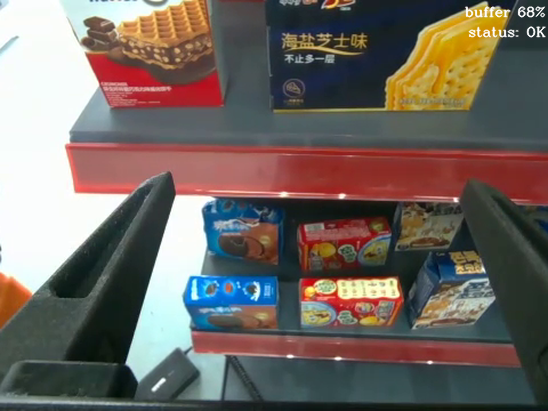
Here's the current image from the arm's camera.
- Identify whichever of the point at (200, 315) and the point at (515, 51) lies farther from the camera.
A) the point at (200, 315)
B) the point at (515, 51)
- A
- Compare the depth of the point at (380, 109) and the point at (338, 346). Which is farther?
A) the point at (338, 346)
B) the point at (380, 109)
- A
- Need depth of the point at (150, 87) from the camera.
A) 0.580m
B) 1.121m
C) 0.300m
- C
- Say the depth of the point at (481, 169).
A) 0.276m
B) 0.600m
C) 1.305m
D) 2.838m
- A
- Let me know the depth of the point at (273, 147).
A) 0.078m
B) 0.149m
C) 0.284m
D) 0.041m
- C
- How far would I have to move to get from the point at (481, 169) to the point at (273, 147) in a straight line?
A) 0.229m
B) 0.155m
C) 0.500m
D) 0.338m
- B
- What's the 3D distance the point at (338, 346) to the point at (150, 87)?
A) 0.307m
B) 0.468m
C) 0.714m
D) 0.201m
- B
